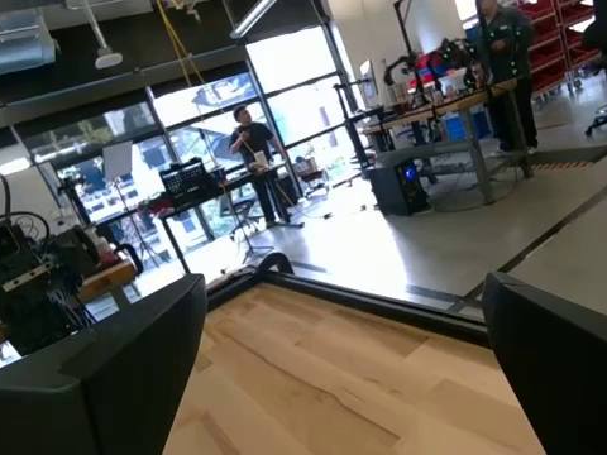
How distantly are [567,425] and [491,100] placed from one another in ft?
13.256

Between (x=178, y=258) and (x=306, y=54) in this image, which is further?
(x=306, y=54)

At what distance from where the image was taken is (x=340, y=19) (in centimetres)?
493.5

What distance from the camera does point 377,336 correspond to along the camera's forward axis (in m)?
0.497

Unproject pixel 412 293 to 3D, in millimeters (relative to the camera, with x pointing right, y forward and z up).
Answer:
(667, 2510, -405)

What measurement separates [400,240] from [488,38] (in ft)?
6.169

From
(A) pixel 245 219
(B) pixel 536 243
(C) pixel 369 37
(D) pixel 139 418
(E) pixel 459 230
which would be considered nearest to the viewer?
(D) pixel 139 418

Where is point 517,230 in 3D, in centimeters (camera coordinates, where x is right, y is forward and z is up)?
(148.6, 282.6, -2.2)

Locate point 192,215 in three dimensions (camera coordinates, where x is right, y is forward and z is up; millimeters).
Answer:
(-1322, 4979, 143)

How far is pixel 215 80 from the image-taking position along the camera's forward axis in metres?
5.181

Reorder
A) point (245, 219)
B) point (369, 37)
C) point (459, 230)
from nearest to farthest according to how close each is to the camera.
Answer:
point (459, 230)
point (369, 37)
point (245, 219)

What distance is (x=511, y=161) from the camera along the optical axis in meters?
4.052

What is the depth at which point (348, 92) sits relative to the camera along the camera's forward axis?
5186 mm

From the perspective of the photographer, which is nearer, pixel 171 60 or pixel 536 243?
pixel 536 243

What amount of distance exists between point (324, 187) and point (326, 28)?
6.766ft

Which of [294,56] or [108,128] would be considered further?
[294,56]

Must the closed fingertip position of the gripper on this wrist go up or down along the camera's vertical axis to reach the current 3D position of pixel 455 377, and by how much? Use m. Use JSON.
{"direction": "down", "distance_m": 0.119}

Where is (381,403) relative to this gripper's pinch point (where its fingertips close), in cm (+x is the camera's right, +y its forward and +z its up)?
(6.0, 27.4, -14.6)

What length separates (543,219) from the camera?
284.5 cm

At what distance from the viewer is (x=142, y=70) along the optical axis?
4.879m

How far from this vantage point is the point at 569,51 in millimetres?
4468

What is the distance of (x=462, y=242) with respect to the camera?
9.801 feet

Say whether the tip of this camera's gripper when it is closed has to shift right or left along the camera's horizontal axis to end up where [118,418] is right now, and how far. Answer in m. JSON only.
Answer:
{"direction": "left", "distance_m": 0.044}

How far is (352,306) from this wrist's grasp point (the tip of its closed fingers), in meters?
0.503

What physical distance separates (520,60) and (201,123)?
3.541 meters

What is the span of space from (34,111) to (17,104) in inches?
6.98

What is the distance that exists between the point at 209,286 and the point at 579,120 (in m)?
5.126
